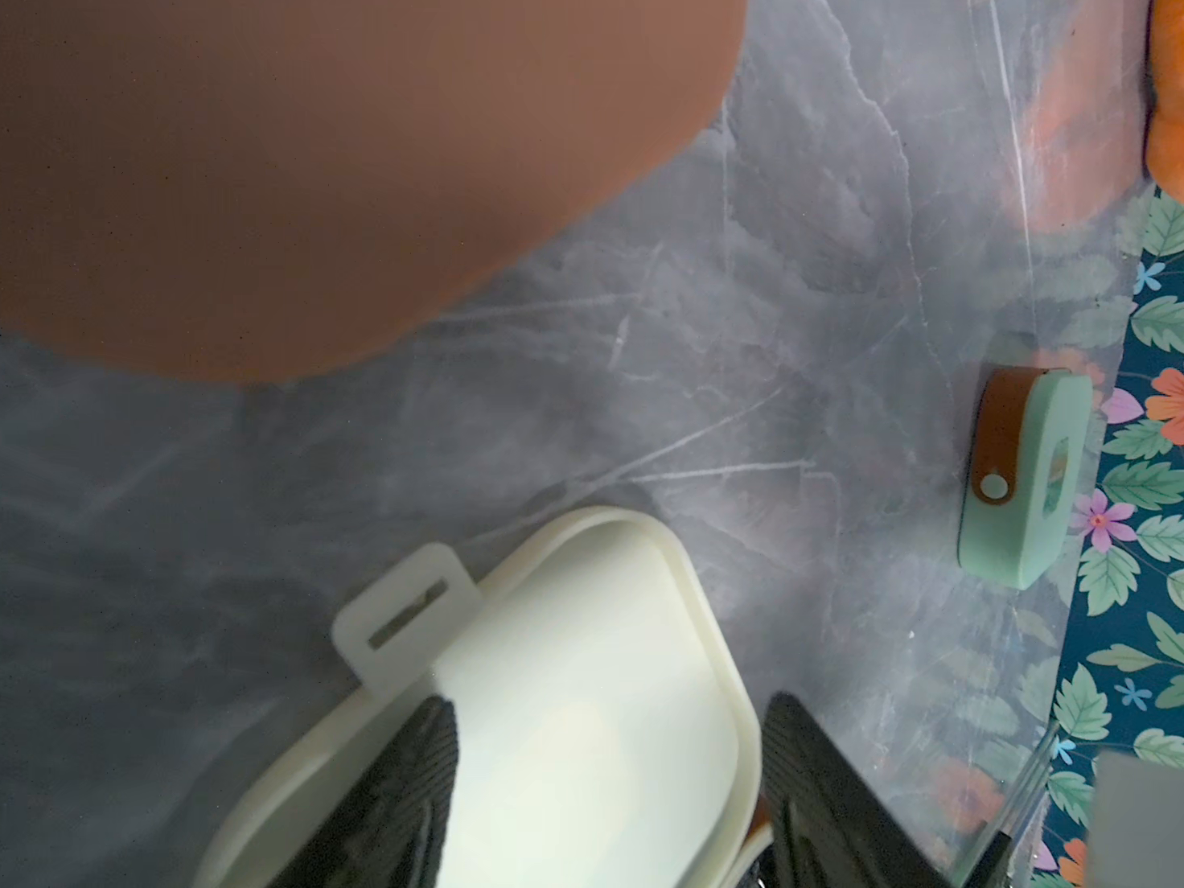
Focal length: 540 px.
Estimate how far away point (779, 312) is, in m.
0.15
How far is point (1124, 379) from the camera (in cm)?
58.2
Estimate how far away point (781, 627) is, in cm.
17.8
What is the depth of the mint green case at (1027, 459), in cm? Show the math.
True span ≈ 10.2 cm
Endpoints: (1003, 583), (1045, 372)
Span in the image = √((1045 - 1003)² + (583 - 372)²) = 215 px
Distance from the camera = focal length · true span / span in the image = 540 · 10.2 / 215 = 25.6 cm
